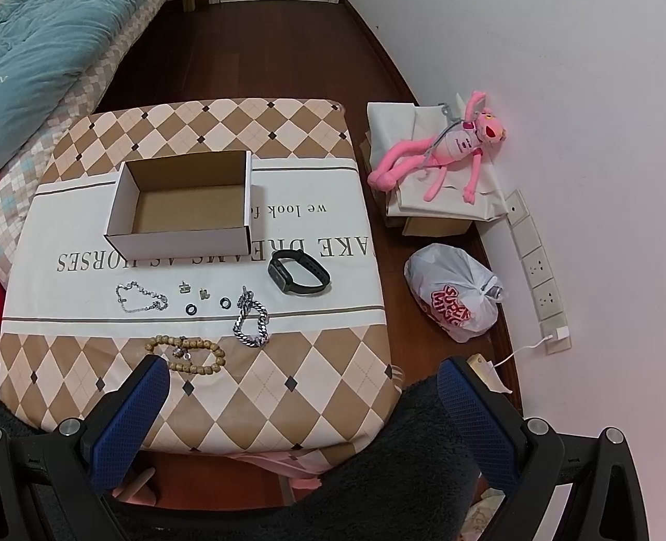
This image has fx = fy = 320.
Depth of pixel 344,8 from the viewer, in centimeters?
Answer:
172.8 centimeters.
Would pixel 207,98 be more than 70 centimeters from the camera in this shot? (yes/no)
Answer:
Yes.
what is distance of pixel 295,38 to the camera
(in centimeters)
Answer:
142.3 centimeters.
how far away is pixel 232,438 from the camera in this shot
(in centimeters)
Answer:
31.4 centimeters.
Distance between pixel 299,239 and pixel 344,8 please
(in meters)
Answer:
2.253 meters.
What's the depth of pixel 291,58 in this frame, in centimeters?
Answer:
132.7 centimeters.
